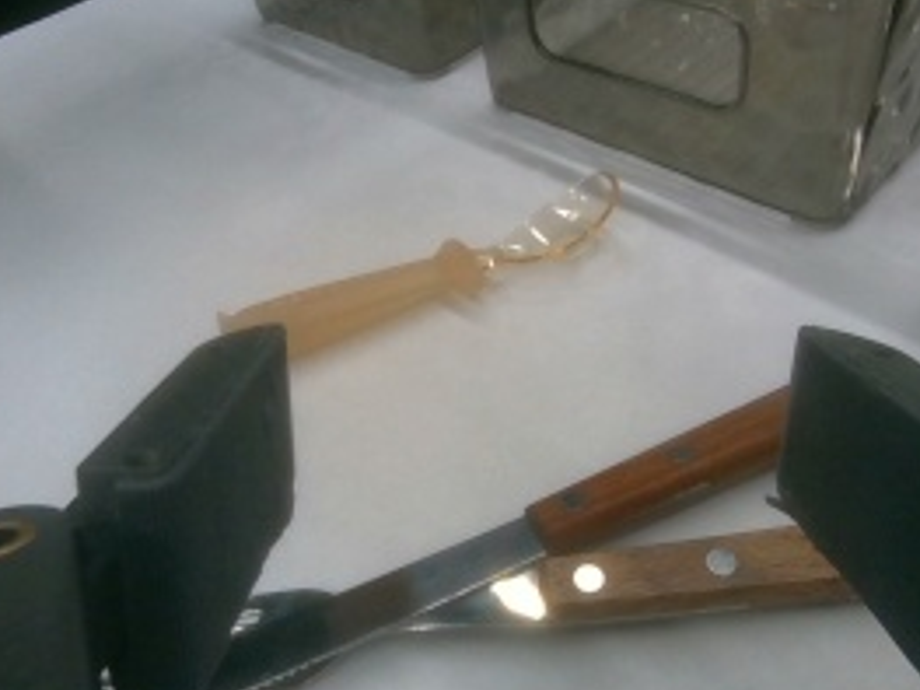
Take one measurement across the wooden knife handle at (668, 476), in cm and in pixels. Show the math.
Physical size ≈ 1.3 cm
Opposite edges: (655, 446), (681, 503)
Apparent size = √((681 − 655)² + (503 − 446)²) = 63 px
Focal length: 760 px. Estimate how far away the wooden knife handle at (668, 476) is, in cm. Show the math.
Depth = focal length × physical size ÷ apparent size = 760 × 1.3 ÷ 63 = 15.7 cm
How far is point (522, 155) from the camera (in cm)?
28.6
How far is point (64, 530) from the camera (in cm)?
6.3
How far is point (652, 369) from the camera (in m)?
0.205
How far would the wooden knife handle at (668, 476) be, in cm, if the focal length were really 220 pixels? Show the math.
Depth = focal length × physical size ÷ apparent size = 220 × 1.3 ÷ 63 = 4.5 cm
